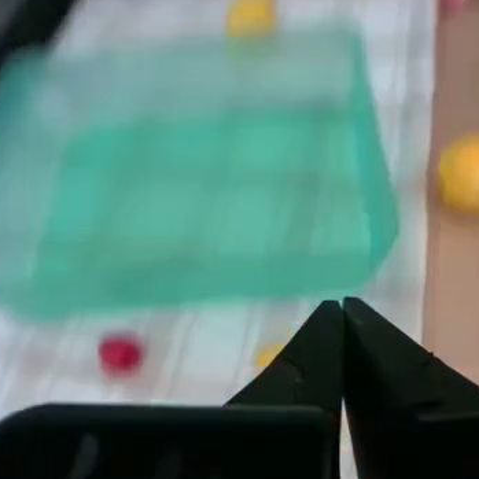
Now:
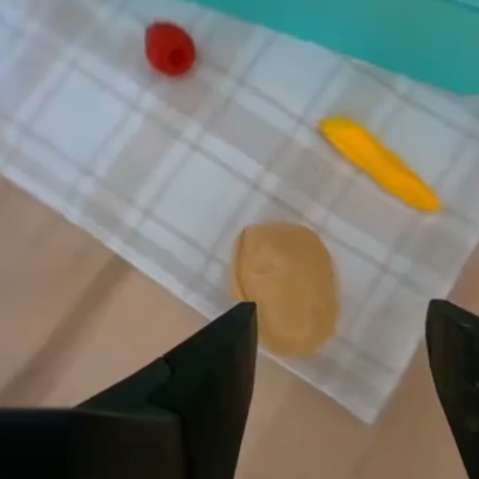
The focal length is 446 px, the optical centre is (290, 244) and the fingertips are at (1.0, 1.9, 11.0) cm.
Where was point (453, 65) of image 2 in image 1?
[328, 282]
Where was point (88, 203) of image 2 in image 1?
out of view
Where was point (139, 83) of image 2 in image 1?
[102, 388]
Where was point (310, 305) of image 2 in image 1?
out of view
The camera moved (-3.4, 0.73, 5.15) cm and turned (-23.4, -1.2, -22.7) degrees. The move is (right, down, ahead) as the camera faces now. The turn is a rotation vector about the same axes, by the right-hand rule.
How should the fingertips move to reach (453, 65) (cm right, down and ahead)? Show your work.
In image 1: (328, 282)
Lens distortion: small
Without the rotation = (328, 282) rotated by (23.4, 1.2, 22.7) degrees = (358, 114)
Shift in x = 358 - 453 = -95 px
Pixels from centre = 358 - 290 = 68 px
Depth = (focal length * move right - pixels from centre * move ahead) / shift = (446 * (-3.4) - 68 * 5.15) / (-95) = (-1516.4 - 350.2) / (-95) = -1866.6 / (-95) = 19.6 cm
Right of the camera = (x - centre x) * depth / focal length = (453 - 290) * 19.6 / 446 = 7.2 cm
Down from the camera = (y - centre y) * depth / focal length = (65 - 244) * 19.6 / 446 = -7.9 cm
From the fingertips = (right, down, depth) - fingertips = (7.2, -7.9, 19.6) - (1.0, 1.9, 11.0) = (6.2, -9.8, 8.6) cm
Would the fingertips close on that exact spot? no
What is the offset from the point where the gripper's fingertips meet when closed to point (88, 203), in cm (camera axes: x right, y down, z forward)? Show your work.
In image 1: out of view, so can't triangulate
Estimated depth ~ 19.9 cm
Right of the camera = (x - centre x) * depth / focal length = (88 - 290) * 19.9 / 446 = -9.0 cm
Down from the camera = (y - centre y) * depth / focal length = (203 - 244) * 19.9 / 446 = -1.8 cm
From the fingertips = (right, down, depth) - fingertips = (-9.0, -1.8, 19.9) - (1.0, 1.9, 11.0) = (-10.0, -3.7, 8.9) cm
Would the fingertips close on that exact spot? no
